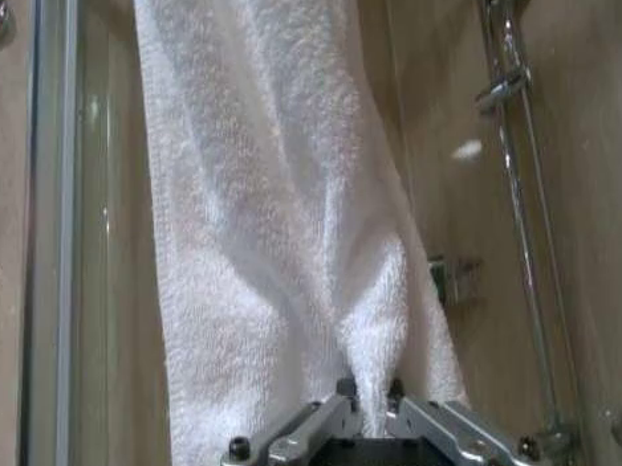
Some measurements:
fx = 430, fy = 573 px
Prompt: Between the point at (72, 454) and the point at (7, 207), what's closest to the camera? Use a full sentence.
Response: Between the point at (7, 207) and the point at (72, 454), the nearer to the camera turns out to be the point at (72, 454).

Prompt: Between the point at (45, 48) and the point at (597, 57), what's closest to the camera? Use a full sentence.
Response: Between the point at (597, 57) and the point at (45, 48), the nearer to the camera turns out to be the point at (45, 48).

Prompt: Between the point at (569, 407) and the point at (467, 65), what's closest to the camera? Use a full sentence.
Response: Between the point at (467, 65) and the point at (569, 407), the nearer to the camera turns out to be the point at (569, 407).

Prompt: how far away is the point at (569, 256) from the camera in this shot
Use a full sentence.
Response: The camera is separated from the point at (569, 256) by 78.7 centimeters.

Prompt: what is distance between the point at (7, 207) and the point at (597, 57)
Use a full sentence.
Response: The direct distance between the point at (7, 207) and the point at (597, 57) works out to 109.0 centimeters.

